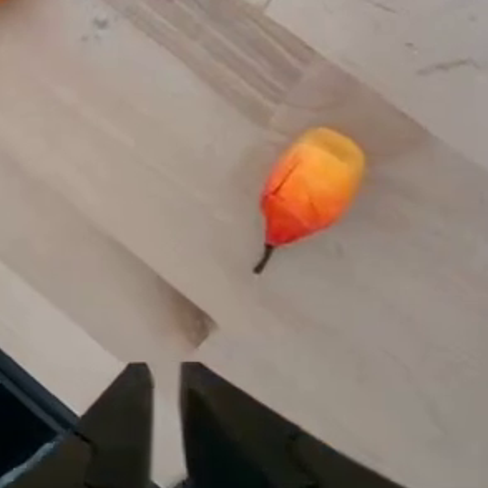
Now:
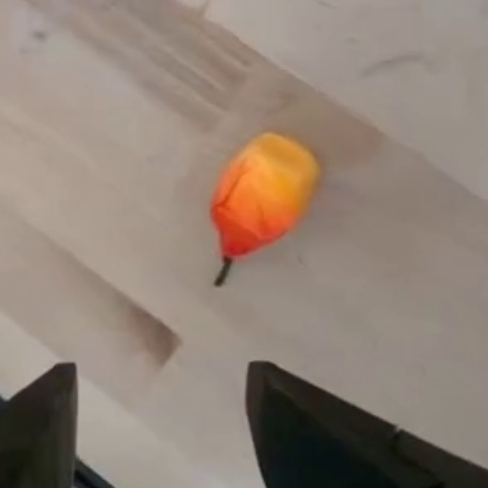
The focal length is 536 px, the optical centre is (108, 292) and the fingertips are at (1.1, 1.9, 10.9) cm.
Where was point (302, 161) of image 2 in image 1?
[352, 156]
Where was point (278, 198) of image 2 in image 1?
[328, 190]
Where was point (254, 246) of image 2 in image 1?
[299, 235]
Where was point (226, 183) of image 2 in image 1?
[278, 174]
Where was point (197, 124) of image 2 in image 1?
[250, 116]
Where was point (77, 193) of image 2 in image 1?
[125, 178]
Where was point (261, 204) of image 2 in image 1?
[311, 196]
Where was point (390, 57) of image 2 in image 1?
[444, 61]
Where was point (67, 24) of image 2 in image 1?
[130, 13]
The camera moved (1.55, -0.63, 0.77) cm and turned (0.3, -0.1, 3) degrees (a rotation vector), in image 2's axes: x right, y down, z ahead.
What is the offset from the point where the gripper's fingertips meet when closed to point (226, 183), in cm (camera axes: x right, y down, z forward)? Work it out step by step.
Match in image 1: (278, 174)
Lens distortion: small
Corrected for the turn = (278, 174) rotated by (-0.3, 0.1, -3) degrees = (272, 168)
Disparity in x = 272 - 226 = 46 px
Pixels from centre = 272 - 108 = 164 px
Depth = (focal length * move right - pixels from centre * move ahead) / disparity = (536 * 1.55 - 164 * 0.77) / 46 = (830.8 - 126.28) / 46 = 704.52 / 46 = 15.3 cm
Right of the camera = (x - centre x) * depth / focal length = (226 - 108) * 15.3 / 536 = 3.4 cm
Down from the camera = (y - centre y) * depth / focal length = (183 - 292) * 15.3 / 536 = -3.1 cm
From the fingertips = (right, down, depth) - fingertips = (3.4, -3.1, 15.3) - (1.1, 1.9, 10.9) = (2.3, -5.0, 4.4) cm
Would the fingertips close on that exact spot? no
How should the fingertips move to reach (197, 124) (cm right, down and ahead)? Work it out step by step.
Match in image 1: (250, 116)
Lens distortion: small
Corrected for the turn = (250, 116) rotated by (-0.3, 0.1, -3) degrees = (241, 112)
Disparity in x = 241 - 197 = 44 px
Pixels from centre = 241 - 108 = 133 px
Depth = (focal length * move right - pixels from centre * move ahead) / disparity = (536 * 1.55 - 133 * 0.77) / 44 = (830.8 - 102.41) / 44 = 728.39 / 44 = 16.6 cm
Right of the camera = (x - centre x) * depth / focal length = (197 - 108) * 16.6 / 536 = 2.8 cm
Down from the camera = (y - centre y) * depth / focal length = (124 - 292) * 16.6 / 536 = -5.2 cm
From the fingertips = (right, down, depth) - fingertips = (2.8, -5.2, 16.6) - (1.1, 1.9, 10.9) = (1.7, -7.1, 5.7) cm
Would the fingertips close on that exact spot? no
